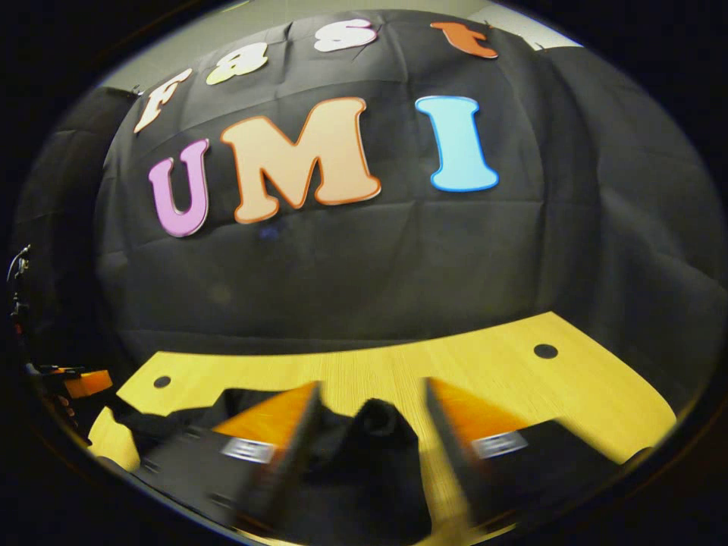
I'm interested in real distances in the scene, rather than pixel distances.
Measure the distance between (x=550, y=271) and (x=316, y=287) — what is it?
65.1cm

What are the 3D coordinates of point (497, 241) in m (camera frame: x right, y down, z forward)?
(0.328, -0.096, 0.555)

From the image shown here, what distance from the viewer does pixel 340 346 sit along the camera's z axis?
2.135 ft

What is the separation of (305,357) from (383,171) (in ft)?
1.647

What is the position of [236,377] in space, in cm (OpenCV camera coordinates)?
(-27.2, 24.2, 43.3)

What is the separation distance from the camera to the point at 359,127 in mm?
498

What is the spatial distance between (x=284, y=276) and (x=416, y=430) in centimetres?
49.2

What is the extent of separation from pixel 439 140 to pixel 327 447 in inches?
27.61

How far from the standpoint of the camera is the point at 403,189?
539 mm

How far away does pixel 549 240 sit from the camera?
541mm

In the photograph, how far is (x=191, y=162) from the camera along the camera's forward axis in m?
0.523

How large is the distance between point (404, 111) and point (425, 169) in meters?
0.182

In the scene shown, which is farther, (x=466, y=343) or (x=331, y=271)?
(x=331, y=271)

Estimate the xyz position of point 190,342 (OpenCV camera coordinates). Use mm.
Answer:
(-605, 254, 680)

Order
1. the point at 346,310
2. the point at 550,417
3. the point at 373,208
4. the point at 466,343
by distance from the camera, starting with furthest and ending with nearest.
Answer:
the point at 346,310
the point at 373,208
the point at 466,343
the point at 550,417

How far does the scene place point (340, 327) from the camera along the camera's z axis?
2.112 feet

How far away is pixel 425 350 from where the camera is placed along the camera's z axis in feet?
1.578

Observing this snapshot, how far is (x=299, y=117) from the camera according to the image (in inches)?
19.27

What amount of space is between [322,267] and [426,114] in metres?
0.507

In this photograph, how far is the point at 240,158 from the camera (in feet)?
1.711

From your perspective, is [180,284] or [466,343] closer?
[466,343]

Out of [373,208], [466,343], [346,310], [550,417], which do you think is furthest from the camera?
[346,310]

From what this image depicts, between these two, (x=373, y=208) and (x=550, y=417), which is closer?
(x=550, y=417)
